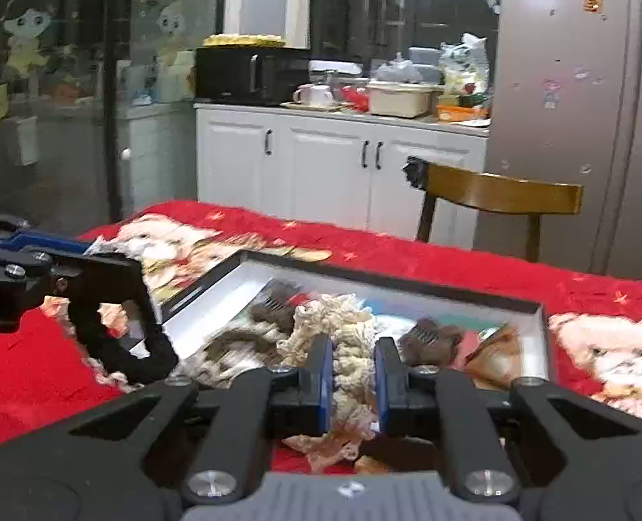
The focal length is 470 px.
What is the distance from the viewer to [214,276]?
47.0cm

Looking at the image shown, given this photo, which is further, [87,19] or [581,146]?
[87,19]

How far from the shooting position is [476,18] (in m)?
1.906

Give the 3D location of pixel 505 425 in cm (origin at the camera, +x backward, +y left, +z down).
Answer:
(-8.3, -3.5, 3.2)

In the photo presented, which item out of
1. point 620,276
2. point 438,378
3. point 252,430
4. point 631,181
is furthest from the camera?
point 620,276

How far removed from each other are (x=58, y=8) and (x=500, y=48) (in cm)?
158.4

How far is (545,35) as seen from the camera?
1.150 metres

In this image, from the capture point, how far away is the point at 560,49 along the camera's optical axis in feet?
3.761

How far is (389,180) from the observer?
1877 millimetres

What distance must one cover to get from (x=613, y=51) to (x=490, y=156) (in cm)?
51.5

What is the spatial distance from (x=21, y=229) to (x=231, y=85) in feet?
6.617

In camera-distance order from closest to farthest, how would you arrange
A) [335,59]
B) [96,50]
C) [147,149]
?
[96,50] → [147,149] → [335,59]

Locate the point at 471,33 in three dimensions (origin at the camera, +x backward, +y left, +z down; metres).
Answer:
(-1.940, -0.689, -1.052)

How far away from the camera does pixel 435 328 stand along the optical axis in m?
0.387

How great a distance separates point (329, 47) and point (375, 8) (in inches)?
12.74

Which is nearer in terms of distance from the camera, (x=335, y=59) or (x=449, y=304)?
(x=449, y=304)

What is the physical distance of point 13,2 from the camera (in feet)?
4.006

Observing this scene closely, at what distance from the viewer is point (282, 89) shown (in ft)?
6.677

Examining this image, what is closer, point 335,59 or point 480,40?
point 480,40

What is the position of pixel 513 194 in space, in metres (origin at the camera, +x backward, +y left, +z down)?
(-1.064, -0.461, -0.157)

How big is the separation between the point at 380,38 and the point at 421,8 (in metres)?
0.267

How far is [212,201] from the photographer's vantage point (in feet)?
7.531

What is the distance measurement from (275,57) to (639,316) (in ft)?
6.094
